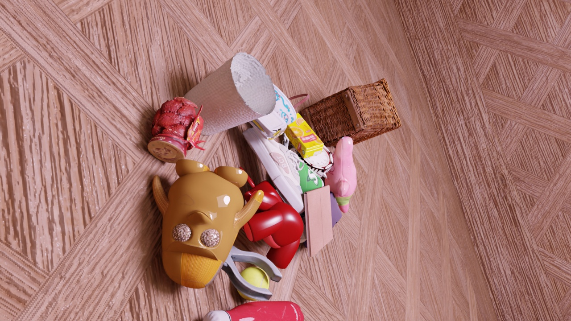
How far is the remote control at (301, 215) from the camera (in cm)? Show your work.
Edges: (278, 189), (304, 246)
True size across the view ~ 15.4 cm
Apparent size = sqrt((304 - 278)**2 + (246 - 189)**2) = 63 px
Focal length ~ 410 px
Depth = focal length * true size / apparent size = 410 * 15.4 / 63 = 100.2 cm
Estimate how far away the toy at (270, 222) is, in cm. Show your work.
Edges: (248, 176), (284, 268)
True size across the view ~ 20.9 cm
Apparent size = sqrt((284 - 248)**2 + (268 - 176)**2) = 99 px
Depth = focal length * true size / apparent size = 410 * 20.9 / 99 = 86.6 cm
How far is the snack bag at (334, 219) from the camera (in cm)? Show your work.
Edges: (302, 242), (341, 212)
True size across the view ~ 13.4 cm
Apparent size = sqrt((341 - 302)**2 + (242 - 212)**2) = 49 px
Depth = focal length * true size / apparent size = 410 * 13.4 / 49 = 112.1 cm
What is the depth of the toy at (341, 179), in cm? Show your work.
Edges: (347, 136), (344, 212)
True size across the view ~ 22.5 cm
Apparent size = sqrt((347 - 344)**2 + (212 - 136)**2) = 76 px
Depth = focal length * true size / apparent size = 410 * 22.5 / 76 = 121.4 cm
